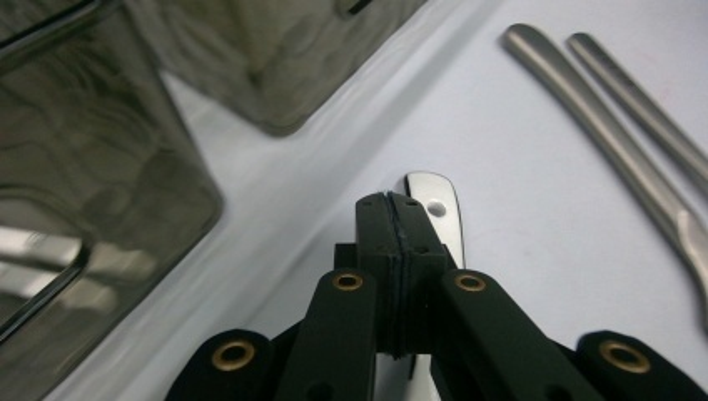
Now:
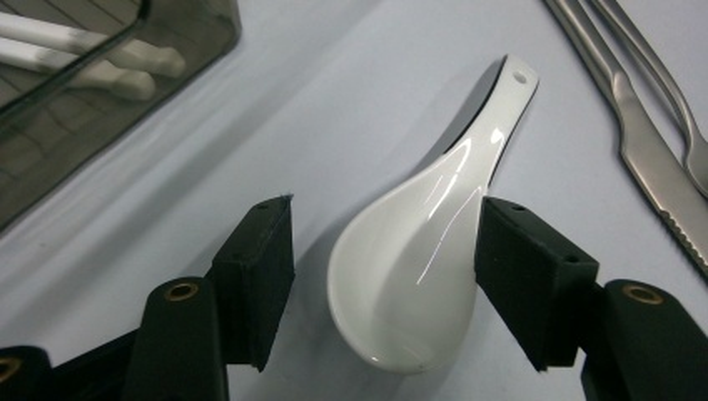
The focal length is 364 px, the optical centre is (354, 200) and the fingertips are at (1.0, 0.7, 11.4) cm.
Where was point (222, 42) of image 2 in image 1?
[202, 222]
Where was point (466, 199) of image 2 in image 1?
out of view
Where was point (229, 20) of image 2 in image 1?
[208, 194]
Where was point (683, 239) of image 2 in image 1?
out of view
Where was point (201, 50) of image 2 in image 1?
[175, 241]
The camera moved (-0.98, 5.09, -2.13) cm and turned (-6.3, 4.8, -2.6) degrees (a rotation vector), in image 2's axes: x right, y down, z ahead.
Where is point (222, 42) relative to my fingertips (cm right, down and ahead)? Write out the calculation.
Same point in image 1: (202, 222)
Lens distortion: small
Corrected for the turn = (202, 222) rotated by (6.3, -4.8, 2.6) degrees = (165, 174)
Disparity in y = 174 - 42 = 132 px
Pixels from centre = 174 - 200 = -26 px
Depth = (focal length * move down - pixels from centre * move ahead) / disparity = (364 * 5.09 - (-26) * (-2.13)) / 132 = (1852.76 - 55.38) / 132 = 1797.38 / 132 = 13.6 cm
Right of the camera = (x - centre x) * depth / focal length = (222 - 354) * 13.6 / 364 = -4.9 cm
Down from the camera = (y - centre y) * depth / focal length = (42 - 200) * 13.6 / 364 = -5.9 cm
Offset = (right, down, depth) - fingertips = (-4.9, -5.9, 13.6) - (1.0, 0.7, 11.4) = (-5.9, -6.6, 2.2) cm
Between the fingers? no
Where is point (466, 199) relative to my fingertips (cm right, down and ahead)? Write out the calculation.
Same point in image 1: out of view, so can't triangulate
Depth: about 10.9 cm
Right of the camera = (x - centre x) * depth / focal length = (466 - 354) * 10.9 / 364 = 3.4 cm
Down from the camera = (y - centre y) * depth / focal length = (199 - 200) * 10.9 / 364 = 0.0 cm
Offset = (right, down, depth) - fingertips = (3.4, 0.0, 10.9) - (1.0, 0.7, 11.4) = (2.4, -0.7, -0.5) cm
Between the fingers? maybe
